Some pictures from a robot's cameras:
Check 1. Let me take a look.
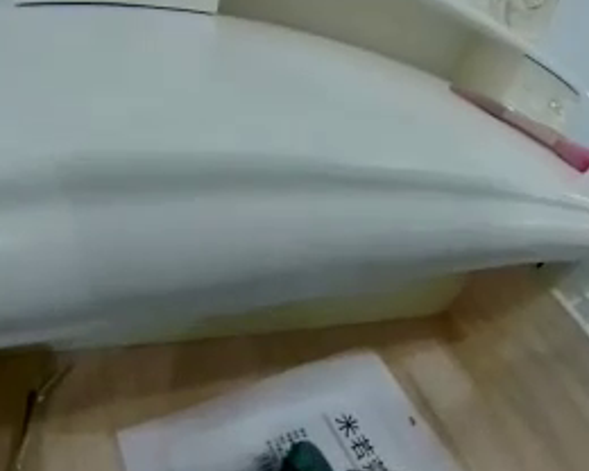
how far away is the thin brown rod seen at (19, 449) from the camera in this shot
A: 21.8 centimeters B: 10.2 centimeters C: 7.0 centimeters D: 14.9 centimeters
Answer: B
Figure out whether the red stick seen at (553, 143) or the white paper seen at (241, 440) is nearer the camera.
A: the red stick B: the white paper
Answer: B
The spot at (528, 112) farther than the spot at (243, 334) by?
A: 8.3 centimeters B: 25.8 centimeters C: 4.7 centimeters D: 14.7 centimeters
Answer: B
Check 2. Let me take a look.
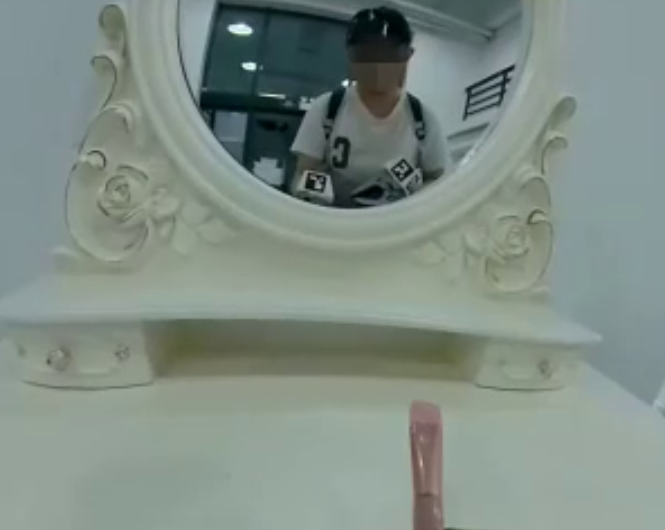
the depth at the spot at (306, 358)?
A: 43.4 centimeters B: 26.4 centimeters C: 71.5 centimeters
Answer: A
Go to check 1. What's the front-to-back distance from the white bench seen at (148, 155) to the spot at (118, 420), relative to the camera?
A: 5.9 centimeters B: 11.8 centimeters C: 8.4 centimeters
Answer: C
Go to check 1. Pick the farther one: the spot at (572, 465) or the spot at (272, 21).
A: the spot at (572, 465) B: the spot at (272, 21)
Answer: B
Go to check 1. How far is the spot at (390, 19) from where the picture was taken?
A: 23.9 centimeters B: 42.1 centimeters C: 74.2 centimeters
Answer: B
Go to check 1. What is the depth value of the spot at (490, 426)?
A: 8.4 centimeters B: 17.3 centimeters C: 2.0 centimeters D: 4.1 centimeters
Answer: B
